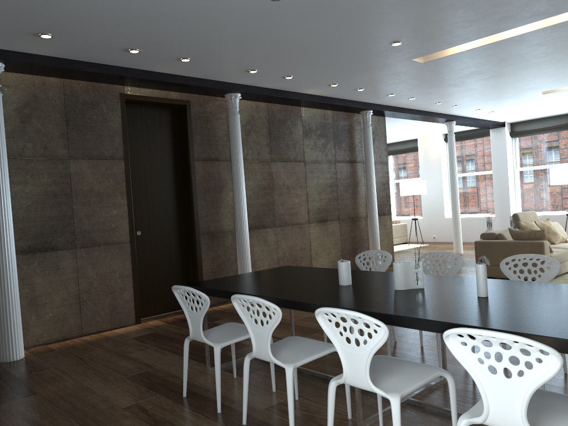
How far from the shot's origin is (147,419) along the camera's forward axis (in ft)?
10.5

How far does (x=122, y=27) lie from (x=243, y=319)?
116 inches

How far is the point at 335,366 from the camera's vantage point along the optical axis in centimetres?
396

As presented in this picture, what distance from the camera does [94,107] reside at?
572cm

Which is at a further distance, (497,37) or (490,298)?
(497,37)

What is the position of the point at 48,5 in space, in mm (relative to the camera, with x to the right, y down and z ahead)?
(-1825, -1610, 3812)

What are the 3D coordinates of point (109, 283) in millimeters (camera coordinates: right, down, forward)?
(-2044, 829, 5764)

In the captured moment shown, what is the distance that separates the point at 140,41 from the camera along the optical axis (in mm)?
4740

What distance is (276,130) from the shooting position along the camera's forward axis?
7616mm

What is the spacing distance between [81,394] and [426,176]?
11809 mm

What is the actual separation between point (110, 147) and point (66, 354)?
93.9 inches

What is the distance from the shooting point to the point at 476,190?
13.2 meters

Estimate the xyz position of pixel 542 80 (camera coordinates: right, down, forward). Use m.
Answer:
(4.03, -2.07, 7.66)

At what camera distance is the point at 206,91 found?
255 inches

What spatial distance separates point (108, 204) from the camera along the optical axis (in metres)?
5.79

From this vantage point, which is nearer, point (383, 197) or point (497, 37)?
point (497, 37)

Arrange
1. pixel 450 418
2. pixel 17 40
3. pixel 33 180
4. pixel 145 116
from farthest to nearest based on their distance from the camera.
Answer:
pixel 145 116
pixel 33 180
pixel 17 40
pixel 450 418

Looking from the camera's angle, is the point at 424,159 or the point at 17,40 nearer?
the point at 17,40

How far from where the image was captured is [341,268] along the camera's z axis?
3.48 m

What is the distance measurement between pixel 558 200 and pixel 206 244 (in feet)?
29.9

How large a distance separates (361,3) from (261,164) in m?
3.51

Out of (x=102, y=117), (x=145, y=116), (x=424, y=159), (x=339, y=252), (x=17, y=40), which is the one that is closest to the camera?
(x=17, y=40)

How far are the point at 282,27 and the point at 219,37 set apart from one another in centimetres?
63
